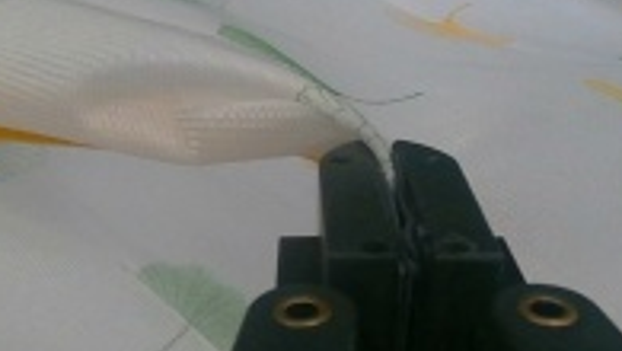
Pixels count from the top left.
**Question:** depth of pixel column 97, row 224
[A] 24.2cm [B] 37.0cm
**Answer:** A

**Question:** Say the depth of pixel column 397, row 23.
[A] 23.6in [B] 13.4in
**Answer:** B

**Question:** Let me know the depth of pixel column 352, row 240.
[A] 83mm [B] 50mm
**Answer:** A

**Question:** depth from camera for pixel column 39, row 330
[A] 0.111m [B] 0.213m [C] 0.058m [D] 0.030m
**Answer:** B

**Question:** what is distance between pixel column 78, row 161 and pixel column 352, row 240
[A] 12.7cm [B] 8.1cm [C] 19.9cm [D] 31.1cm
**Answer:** C

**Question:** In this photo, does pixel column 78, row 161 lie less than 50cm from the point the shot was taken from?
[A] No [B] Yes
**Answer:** B

